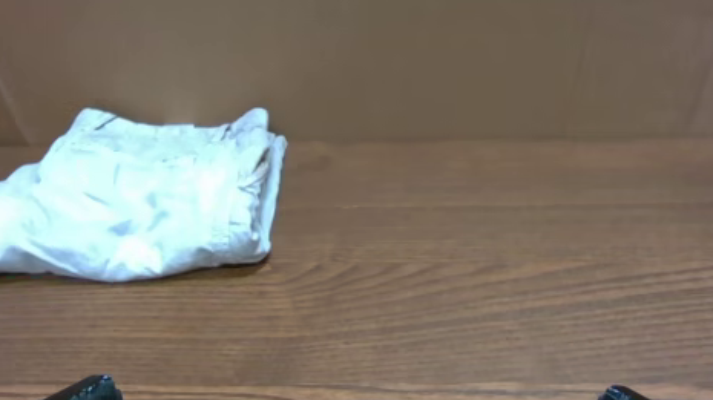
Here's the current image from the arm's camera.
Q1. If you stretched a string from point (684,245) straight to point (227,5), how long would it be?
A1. About 488 millimetres

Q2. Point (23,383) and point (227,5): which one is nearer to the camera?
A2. Point (23,383)

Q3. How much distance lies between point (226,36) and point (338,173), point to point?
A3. About 194 millimetres

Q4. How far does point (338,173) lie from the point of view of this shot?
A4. About 531 millimetres

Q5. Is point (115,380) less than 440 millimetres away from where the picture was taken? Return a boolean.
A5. True

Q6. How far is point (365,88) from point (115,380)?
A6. About 397 millimetres

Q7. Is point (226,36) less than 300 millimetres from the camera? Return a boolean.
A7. False

